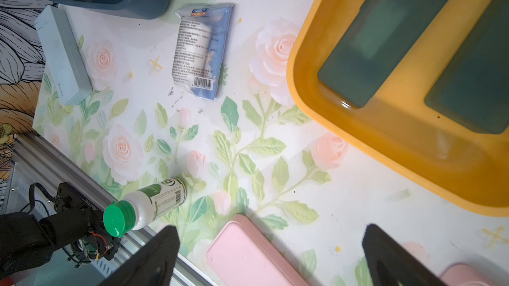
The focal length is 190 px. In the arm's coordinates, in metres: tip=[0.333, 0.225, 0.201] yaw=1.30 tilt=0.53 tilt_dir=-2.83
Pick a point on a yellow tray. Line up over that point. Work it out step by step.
Yellow tray: at (487, 172)
Going straight down, the gripper lands at: (311, 156)
Gap right in the image: about 0.184 m
Gap up in the image: about 0.000 m
Image right, in the arm's axes = (cos(yaw), sin(yaw)) = (cos(1.30), sin(1.30)) = (0.267, 0.964)
Image up, in the arm's axes = (-sin(yaw), cos(yaw)) = (-0.964, 0.267)
Move = gap right * image right + gap up * image up = 0.184 * (0.267, 0.964) + 0.000 * (-0.964, 0.267) = (0.049, 0.177) m
Target = tip + move = (0.333, 0.225) + (0.049, 0.177) = (0.382, 0.402) m
Distance to move = sqrt(0.049^2 + 0.177^2) = 0.184 m
Lined up before moving (within 0.02 m)? 0.184 >= 0.02, so no
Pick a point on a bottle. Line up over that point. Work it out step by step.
Bottle: at (130, 213)
Going straight down, the gripper lands at: (311, 156)
Gap right in the image: about -0.220 m
Gap up in the image: about -0.066 m
Image right, in the arm's axes = (cos(yaw), sin(yaw)) = (cos(1.30), sin(1.30)) = (0.267, 0.964)
Image up, in the arm's axes = (-sin(yaw), cos(yaw)) = (-0.964, 0.267)
Move = gap right * image right + gap up * image up = -0.220 * (0.267, 0.964) + (-0.066) * (-0.964, 0.267) = (0.005, -0.230) m
Target = tip + move = (0.333, 0.225) + (0.005, -0.230) = (0.338, -0.005) m
Distance to move = sqrt(0.005^2 + (-0.230)^2) = 0.230 m
Lined up before moving (within 0.02 m)? 0.230 >= 0.02, so no
